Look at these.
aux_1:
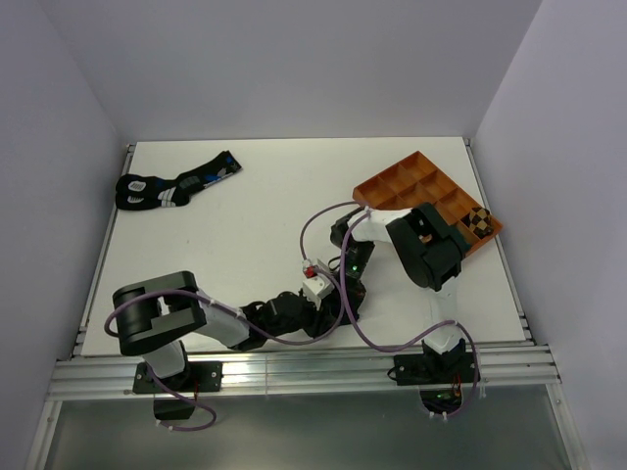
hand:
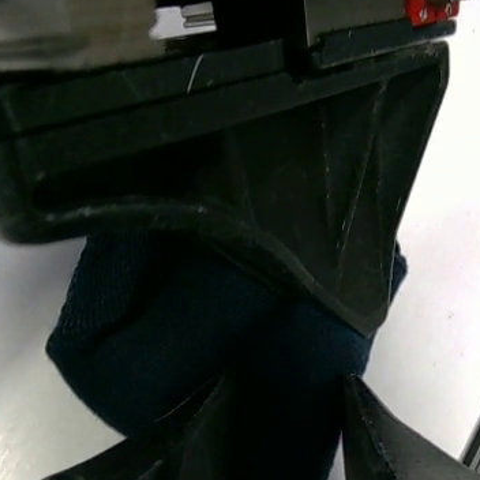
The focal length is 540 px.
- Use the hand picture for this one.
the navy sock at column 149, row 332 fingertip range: 0.041 m
